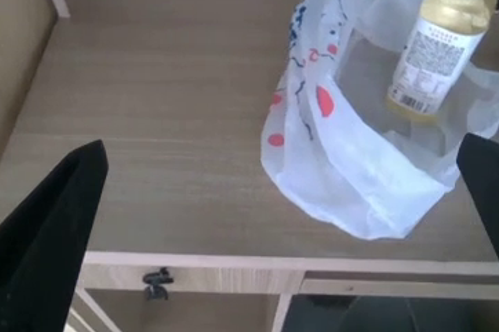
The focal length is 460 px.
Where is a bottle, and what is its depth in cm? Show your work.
Pixel: (456, 10)
Opposite edges: (419, 15), (475, 47)
Span in the image = √((475 - 419)² + (47 - 15)²) = 64 px
Physical span ≈ 5.9 cm
Distance = focal length · physical span / span in the image = 460 · 5.9 / 64 = 42.4 cm
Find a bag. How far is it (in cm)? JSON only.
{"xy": [359, 164], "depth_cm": 38.1}
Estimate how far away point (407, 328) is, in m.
1.068
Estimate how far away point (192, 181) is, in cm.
45.8
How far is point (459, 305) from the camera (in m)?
1.099
